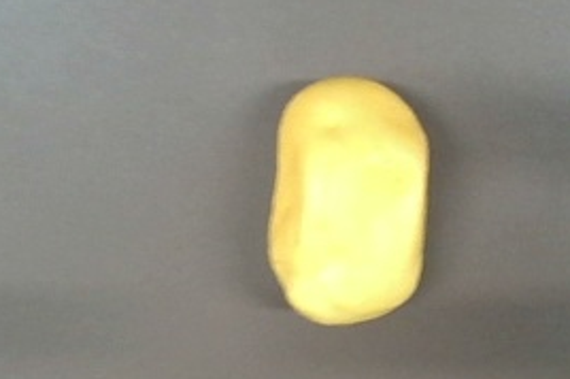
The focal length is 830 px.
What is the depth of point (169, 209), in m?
0.336
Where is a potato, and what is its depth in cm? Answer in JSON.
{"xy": [347, 199], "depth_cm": 28.3}
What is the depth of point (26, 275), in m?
0.340
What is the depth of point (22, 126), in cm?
32.7
